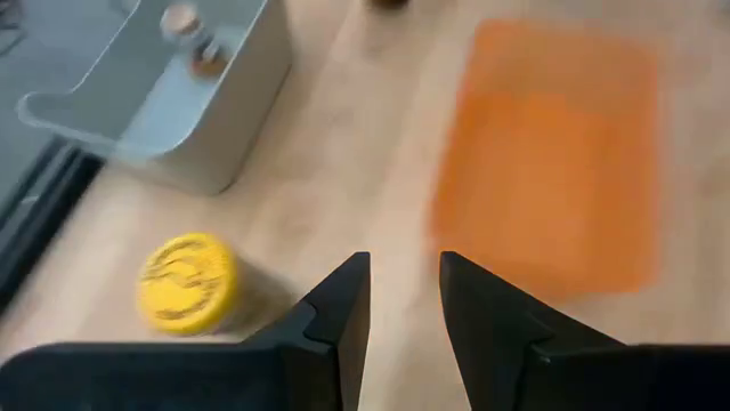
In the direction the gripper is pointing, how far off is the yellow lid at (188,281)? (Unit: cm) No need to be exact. approx. 5 cm
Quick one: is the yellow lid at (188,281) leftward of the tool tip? yes
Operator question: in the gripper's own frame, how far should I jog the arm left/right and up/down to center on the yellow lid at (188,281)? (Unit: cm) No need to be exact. 9 cm left and 4 cm down
